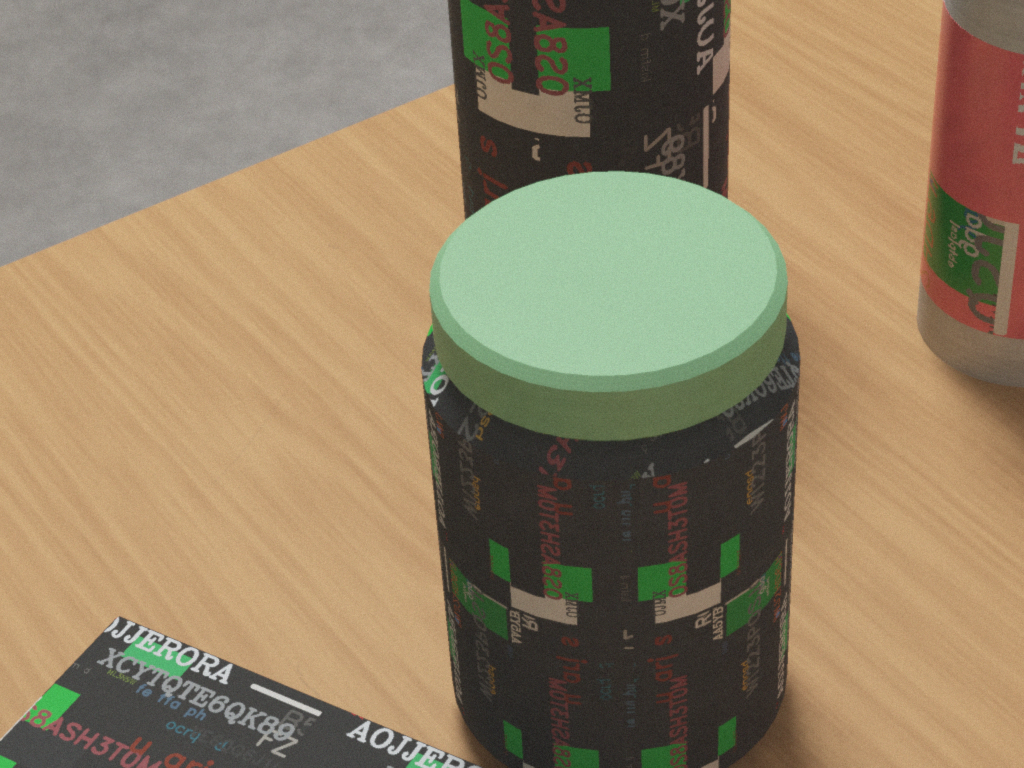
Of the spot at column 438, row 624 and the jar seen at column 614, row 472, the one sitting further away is the spot at column 438, row 624.
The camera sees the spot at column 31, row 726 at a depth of 18 inches.
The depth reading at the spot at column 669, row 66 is 21 inches.
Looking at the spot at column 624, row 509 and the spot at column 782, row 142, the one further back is the spot at column 782, row 142.
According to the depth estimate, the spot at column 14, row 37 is 91 inches from the camera.
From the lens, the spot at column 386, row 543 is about 20 inches away.
